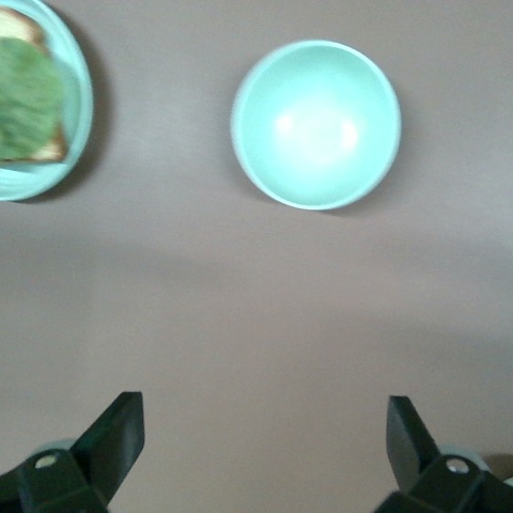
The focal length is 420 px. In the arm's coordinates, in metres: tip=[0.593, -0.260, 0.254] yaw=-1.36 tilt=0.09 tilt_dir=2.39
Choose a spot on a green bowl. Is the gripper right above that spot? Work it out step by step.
Green bowl: pixel (317, 120)
Going straight down, the gripper lands at: (301, 286)
Offset right in the picture ~ 0.018 m
Offset up in the picture ~ 0.160 m
Picture right, in the arm's axes = (cos(yaw), sin(yaw)) = (cos(-1.36), sin(-1.36)) = (0.209, -0.978)
Picture up, in the arm's axes = (-sin(yaw), cos(yaw)) = (0.978, 0.209)
Move = offset right * picture right + offset up * picture up = 0.018 * (0.209, -0.978) + 0.160 * (0.978, 0.209) = (0.160, 0.016) m
New position = tip + move = (0.593, -0.260) + (0.160, 0.016) = (0.753, -0.244) m
Length of the move = sqrt(0.160**2 + 0.016**2) = 0.161 m
Lined up (within 0.02 m)? 0.161 >= 0.02, so no
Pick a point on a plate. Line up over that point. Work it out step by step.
Plate: pixel (21, 181)
Going straight down, the gripper lands at: (301, 286)
Offset right in the picture ~ -0.285 m
Offset up in the picture ~ 0.111 m
Picture right, in the arm's axes = (cos(yaw), sin(yaw)) = (cos(-1.36), sin(-1.36)) = (0.209, -0.978)
Picture up, in the arm's axes = (-sin(yaw), cos(yaw)) = (0.978, 0.209)
Move = offset right * picture right + offset up * picture up = -0.285 * (0.209, -0.978) + 0.111 * (0.978, 0.209) = (0.049, 0.302) m
New position = tip + move = (0.593, -0.260) + (0.049, 0.302) = (0.642, 0.042) m
Length of the move = sqrt(0.049**2 + 0.302**2) = 0.306 m
Lined up before moving (within 0.02 m)? 0.306 >= 0.02, so no
